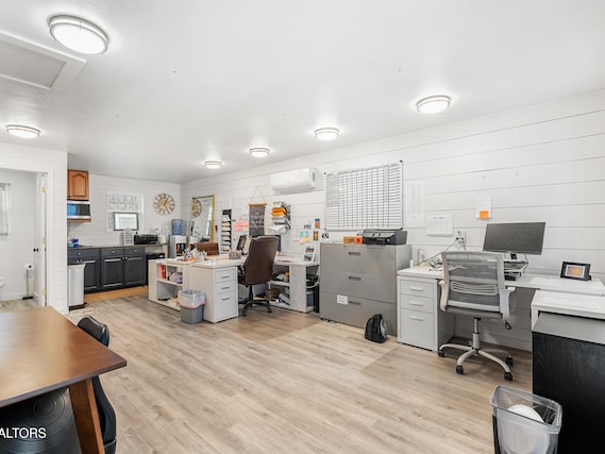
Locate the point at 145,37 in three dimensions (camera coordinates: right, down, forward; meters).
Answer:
(-0.98, -1.18, 1.92)

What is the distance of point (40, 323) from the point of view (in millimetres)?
1649

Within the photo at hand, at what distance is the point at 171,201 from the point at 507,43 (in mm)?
7296

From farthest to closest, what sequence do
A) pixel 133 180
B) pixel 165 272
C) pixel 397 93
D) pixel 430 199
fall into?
pixel 133 180
pixel 165 272
pixel 430 199
pixel 397 93

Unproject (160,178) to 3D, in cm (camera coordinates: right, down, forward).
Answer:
(-327, -112, 706)

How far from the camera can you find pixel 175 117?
3326mm

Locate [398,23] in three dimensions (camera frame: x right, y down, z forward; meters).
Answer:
(0.56, -1.20, 1.89)

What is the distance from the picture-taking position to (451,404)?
2285 mm

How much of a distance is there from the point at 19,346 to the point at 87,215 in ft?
17.3

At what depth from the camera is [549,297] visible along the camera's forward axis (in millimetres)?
2281

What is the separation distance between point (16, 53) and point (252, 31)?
1.62m

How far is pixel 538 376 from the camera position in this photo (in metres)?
1.63

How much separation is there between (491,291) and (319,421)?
1.79 metres

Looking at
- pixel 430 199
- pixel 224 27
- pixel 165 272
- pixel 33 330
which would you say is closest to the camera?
pixel 33 330

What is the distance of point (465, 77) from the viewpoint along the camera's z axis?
2.58 metres

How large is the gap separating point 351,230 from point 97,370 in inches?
152

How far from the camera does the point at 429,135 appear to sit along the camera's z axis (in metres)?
3.87

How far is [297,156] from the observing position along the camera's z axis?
207 inches

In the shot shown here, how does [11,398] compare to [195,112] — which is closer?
[11,398]

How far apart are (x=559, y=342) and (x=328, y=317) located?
9.42 feet

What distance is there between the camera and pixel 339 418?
2109 mm

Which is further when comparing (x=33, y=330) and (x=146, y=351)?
(x=146, y=351)

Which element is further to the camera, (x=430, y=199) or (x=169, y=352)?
(x=430, y=199)
